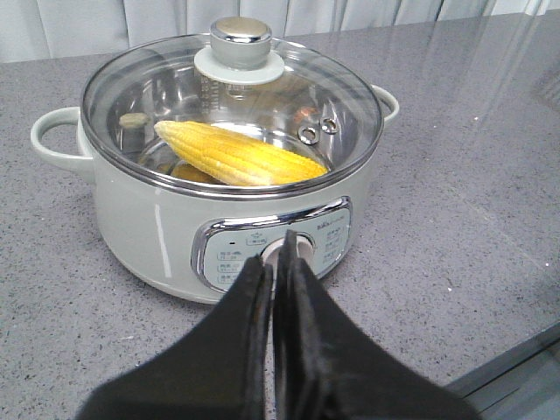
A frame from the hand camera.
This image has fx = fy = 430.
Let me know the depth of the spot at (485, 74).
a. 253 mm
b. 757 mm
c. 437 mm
b
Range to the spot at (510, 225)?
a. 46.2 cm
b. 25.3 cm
a
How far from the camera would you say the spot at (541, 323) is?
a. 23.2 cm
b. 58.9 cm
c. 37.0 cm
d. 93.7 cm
c
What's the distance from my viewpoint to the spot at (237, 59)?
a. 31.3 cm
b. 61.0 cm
a
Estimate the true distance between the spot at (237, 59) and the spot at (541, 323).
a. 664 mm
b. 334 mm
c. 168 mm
b
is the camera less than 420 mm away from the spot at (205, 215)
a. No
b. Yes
b
